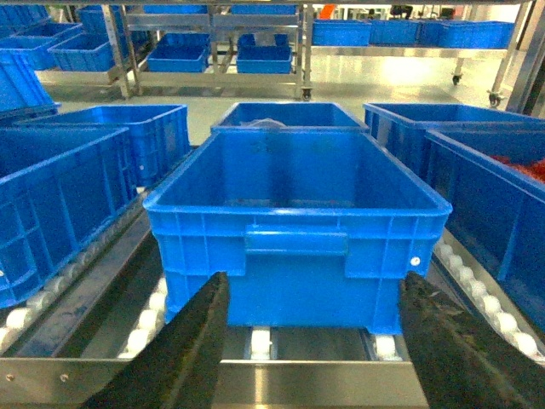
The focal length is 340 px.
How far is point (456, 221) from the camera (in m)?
0.631
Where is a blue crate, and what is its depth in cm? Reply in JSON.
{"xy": [286, 192], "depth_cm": 77.0}
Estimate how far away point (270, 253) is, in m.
0.338
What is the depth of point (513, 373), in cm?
6.4
